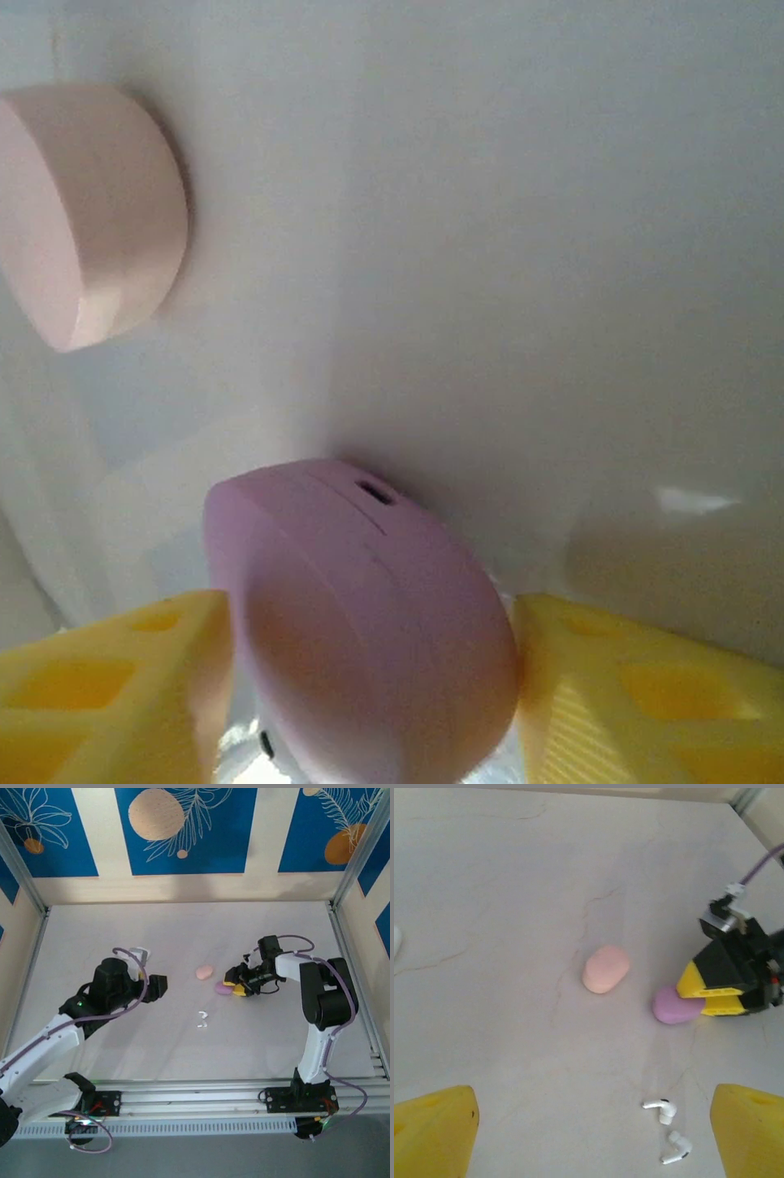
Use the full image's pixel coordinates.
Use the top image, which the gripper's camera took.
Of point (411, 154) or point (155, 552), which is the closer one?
point (411, 154)

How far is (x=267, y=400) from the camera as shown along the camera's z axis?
0.416ft

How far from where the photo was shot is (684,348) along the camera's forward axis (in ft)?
0.202

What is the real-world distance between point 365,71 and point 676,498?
0.060 m

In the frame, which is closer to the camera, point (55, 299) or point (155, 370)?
point (55, 299)

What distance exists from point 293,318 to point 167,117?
43mm

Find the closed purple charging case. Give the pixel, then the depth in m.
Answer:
(359, 621), 0.077 m

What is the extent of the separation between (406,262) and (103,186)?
0.055 meters

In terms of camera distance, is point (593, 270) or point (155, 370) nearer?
point (593, 270)

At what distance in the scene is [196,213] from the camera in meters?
0.117

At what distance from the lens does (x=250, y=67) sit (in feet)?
0.294

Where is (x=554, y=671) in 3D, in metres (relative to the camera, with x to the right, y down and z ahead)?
(0.019, 0.033, 0.075)

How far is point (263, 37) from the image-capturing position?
85 mm

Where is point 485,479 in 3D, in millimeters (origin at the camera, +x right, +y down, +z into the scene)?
(13, 12, 89)

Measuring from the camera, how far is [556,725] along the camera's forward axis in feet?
0.248

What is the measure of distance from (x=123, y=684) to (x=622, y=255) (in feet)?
0.220

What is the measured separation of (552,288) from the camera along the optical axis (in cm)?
6.9

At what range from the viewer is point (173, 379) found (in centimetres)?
15.8
